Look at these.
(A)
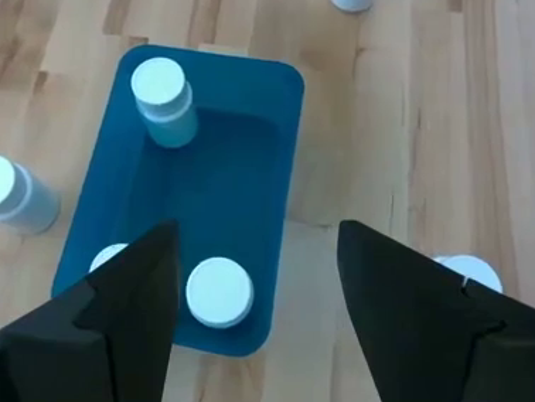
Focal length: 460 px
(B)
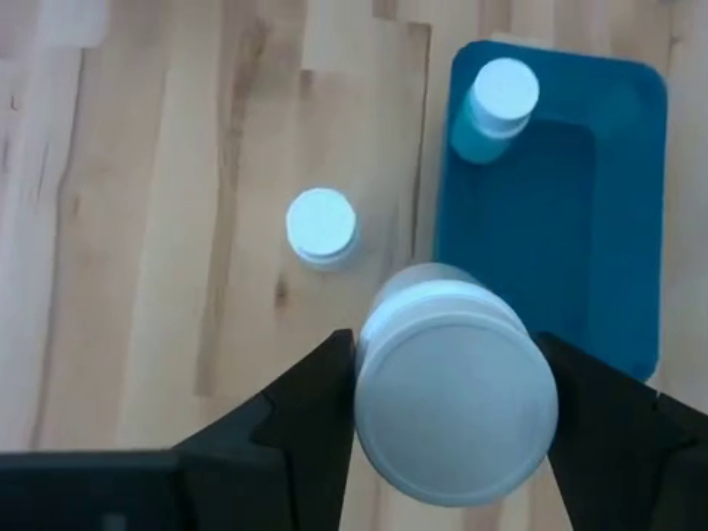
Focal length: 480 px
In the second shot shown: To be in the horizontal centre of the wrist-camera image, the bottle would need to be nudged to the left.
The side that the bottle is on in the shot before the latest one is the left.
